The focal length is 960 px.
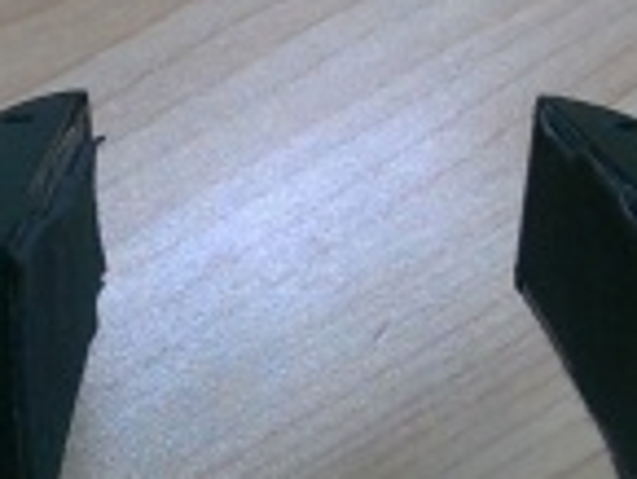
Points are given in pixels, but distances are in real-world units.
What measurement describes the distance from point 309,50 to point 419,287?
0.044 metres

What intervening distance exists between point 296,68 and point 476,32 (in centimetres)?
3.5

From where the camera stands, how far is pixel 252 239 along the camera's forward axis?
0.140m

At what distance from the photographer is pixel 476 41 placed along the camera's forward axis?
16.7 cm

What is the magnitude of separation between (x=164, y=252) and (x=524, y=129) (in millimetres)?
65

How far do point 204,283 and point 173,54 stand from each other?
1.55 inches

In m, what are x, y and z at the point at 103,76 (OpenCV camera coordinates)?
(-0.034, -0.025, 0.146)

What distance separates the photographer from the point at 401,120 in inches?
6.15

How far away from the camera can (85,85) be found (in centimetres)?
14.4

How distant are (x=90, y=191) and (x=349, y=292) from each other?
0.048 metres

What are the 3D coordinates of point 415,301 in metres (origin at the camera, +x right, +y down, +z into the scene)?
(0.014, 0.009, 0.142)

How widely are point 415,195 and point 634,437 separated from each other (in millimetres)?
69

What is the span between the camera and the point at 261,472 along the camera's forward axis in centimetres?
12.6

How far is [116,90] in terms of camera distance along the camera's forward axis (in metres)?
0.145

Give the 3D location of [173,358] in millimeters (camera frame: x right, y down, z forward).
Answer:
(-20, 16, 130)

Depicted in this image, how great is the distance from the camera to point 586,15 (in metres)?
0.176

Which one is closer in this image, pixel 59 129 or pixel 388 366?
pixel 59 129

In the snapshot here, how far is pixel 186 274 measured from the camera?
135mm

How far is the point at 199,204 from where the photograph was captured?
0.461ft
